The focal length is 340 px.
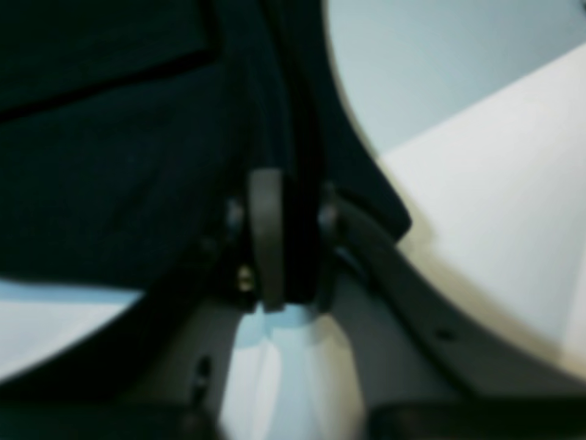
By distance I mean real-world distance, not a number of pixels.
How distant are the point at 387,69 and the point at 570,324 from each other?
129mm

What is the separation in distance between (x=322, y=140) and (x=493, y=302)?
0.307ft

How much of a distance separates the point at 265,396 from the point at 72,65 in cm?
15.0

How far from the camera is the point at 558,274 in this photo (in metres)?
0.136

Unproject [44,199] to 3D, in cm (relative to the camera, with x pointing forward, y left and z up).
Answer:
(12.5, 9.3, 0.8)

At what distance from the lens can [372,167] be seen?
0.131 m

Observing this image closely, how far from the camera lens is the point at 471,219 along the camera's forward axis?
137 millimetres

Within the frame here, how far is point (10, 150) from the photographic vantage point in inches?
5.03

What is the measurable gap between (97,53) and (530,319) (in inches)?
8.04

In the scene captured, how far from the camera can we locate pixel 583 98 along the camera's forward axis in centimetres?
14.8

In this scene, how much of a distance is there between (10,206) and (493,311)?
19.0 cm

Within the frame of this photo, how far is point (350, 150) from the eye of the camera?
5.12 inches

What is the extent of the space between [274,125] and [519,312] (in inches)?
4.80

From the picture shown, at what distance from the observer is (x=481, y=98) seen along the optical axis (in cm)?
14.5

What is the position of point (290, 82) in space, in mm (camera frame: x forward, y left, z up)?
(131, 1, 54)

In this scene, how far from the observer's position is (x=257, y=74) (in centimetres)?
13.2

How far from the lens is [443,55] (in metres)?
0.146

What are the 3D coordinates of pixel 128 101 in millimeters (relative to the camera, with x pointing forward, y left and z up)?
(133, 65, 47)
